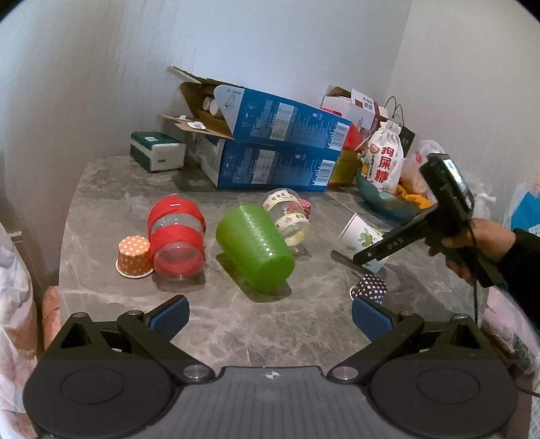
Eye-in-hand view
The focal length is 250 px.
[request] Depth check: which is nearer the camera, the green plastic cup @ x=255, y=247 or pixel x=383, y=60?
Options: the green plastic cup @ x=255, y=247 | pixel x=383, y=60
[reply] the green plastic cup @ x=255, y=247
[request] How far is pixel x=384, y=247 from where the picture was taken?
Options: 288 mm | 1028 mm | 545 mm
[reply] 288 mm
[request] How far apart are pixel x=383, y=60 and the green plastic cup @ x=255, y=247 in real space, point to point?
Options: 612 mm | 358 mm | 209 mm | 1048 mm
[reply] 1048 mm
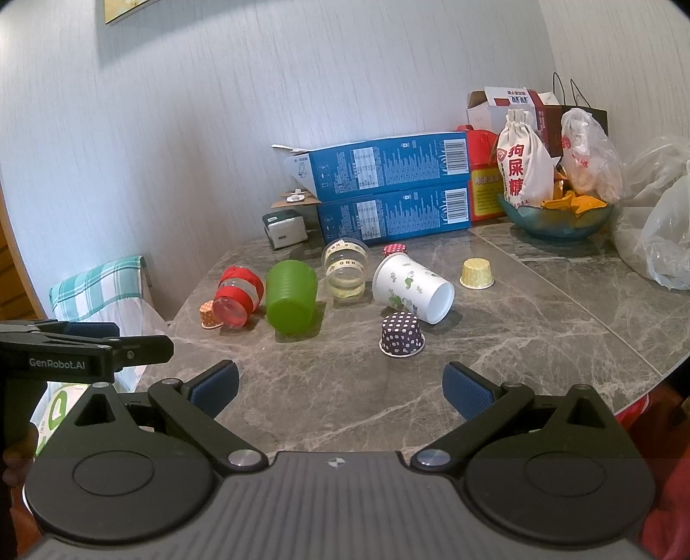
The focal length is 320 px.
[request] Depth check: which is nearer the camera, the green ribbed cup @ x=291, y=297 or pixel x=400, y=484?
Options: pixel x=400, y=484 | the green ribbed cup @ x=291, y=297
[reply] pixel x=400, y=484
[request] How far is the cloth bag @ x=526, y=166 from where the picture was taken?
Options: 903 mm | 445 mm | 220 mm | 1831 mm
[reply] 445 mm
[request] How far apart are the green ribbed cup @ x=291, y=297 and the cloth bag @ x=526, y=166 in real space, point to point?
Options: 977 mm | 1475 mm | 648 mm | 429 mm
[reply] 429 mm
